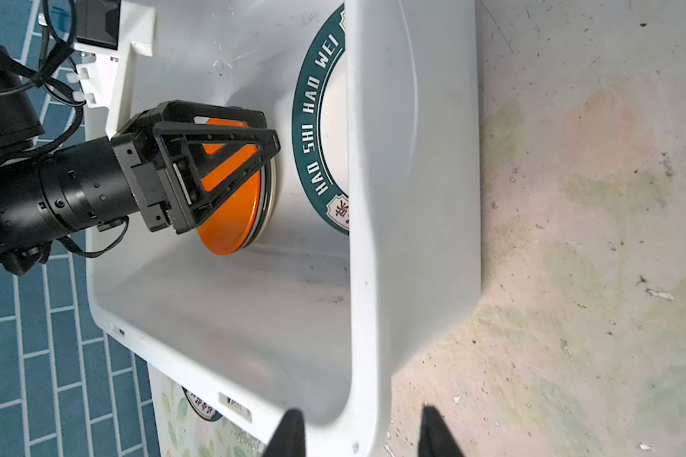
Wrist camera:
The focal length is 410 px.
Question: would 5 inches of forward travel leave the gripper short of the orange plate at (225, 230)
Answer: yes

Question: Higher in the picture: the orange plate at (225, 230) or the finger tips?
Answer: the orange plate at (225, 230)

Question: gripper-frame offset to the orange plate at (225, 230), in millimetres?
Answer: left: 137, down: 148 and forward: 325

